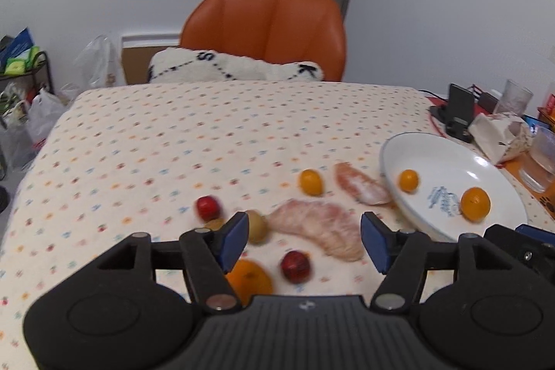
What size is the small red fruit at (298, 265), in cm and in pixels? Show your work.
Physical span ≈ 2.2 cm
Edges: (281, 270), (310, 263)
Apparent span = √((310 − 281)² + (270 − 263)²) = 30 px
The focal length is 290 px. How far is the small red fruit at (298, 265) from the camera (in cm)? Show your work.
Depth = focal length × physical span / apparent span = 290 × 2.2 / 30 = 21.3 cm
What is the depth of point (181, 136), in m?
0.33
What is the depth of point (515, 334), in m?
0.04
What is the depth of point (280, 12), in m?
0.77
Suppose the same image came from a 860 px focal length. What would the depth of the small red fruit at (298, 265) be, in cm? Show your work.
Depth = focal length × physical span / apparent span = 860 × 2.2 / 30 = 63.1 cm
